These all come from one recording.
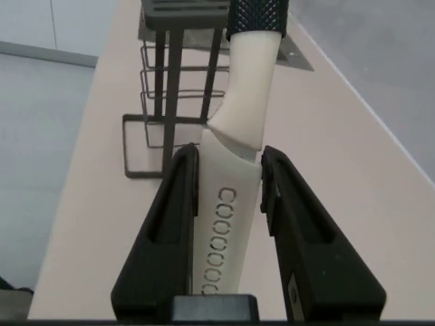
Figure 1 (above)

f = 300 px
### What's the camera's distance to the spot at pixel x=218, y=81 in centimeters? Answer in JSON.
{"result_cm": 52.0}

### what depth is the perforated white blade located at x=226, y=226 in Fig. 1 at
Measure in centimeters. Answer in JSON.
{"result_cm": 12.0}

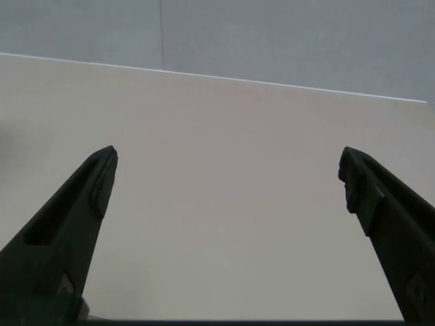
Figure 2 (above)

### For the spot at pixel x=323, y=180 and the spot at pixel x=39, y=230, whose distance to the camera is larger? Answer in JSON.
{"result": "spot at pixel x=323, y=180"}

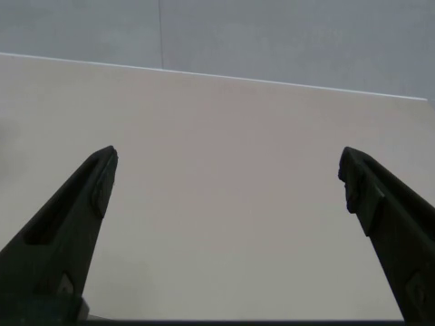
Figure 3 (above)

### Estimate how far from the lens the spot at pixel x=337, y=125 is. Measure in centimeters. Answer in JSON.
{"result_cm": 52.1}

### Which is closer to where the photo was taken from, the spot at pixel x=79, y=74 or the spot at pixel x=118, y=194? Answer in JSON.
{"result": "spot at pixel x=118, y=194"}

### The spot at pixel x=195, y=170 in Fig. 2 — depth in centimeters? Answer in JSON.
{"result_cm": 42.7}

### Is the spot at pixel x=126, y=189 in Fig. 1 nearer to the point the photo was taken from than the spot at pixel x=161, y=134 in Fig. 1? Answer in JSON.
{"result": true}

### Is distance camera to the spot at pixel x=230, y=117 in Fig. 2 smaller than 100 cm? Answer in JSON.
{"result": true}

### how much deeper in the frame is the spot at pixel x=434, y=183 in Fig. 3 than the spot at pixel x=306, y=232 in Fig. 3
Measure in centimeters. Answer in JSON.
{"result_cm": 7.5}

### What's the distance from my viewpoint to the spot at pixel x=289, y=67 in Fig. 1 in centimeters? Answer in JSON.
{"result_cm": 57.8}

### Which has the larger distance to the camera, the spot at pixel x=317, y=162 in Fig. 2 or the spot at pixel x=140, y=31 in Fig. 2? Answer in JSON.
{"result": "spot at pixel x=140, y=31 in Fig. 2"}

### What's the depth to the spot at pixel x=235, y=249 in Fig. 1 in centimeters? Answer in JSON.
{"result_cm": 12.7}

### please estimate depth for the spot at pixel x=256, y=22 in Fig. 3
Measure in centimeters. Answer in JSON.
{"result_cm": 65.1}

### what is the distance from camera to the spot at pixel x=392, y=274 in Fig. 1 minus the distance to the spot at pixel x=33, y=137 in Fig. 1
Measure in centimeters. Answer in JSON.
{"result_cm": -99.6}

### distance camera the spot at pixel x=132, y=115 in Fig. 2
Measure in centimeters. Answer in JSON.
{"result_cm": 51.5}

